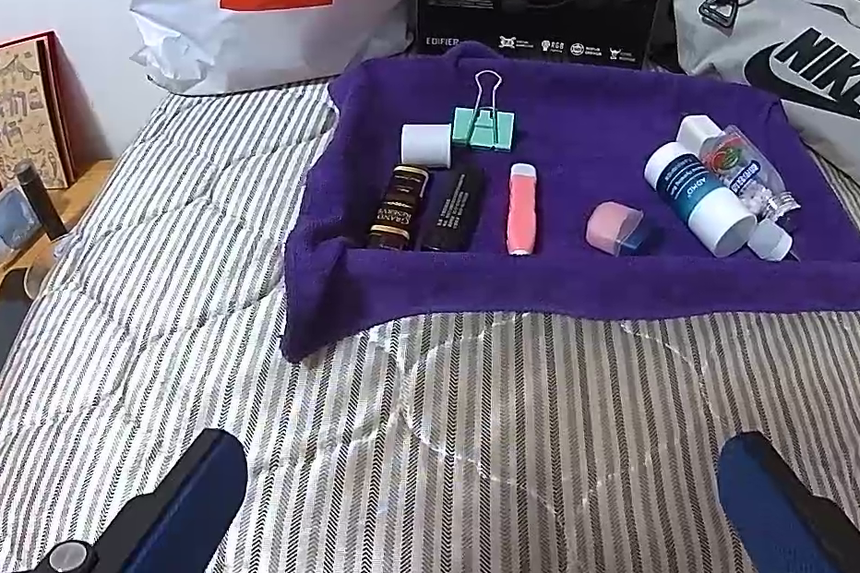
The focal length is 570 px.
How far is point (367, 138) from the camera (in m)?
0.360
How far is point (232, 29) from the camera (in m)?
0.372
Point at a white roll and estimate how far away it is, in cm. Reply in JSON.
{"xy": [424, 142], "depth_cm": 34.8}
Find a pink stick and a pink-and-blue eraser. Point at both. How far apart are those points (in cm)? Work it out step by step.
Pink stick: pixel (522, 208), depth ≈ 32.9 cm
Pink-and-blue eraser: pixel (615, 225), depth ≈ 31.5 cm
Offset in the image plane ≈ 5.3 cm
Depth offset = 32.9 - 31.5 = 1.4 cm
Distance = √(offset in the image plane² + depth offset²) = √(5.3² + 1.4²) = 5.5 cm
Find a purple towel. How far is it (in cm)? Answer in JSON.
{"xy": [584, 279], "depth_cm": 27.8}
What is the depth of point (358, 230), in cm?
30.1
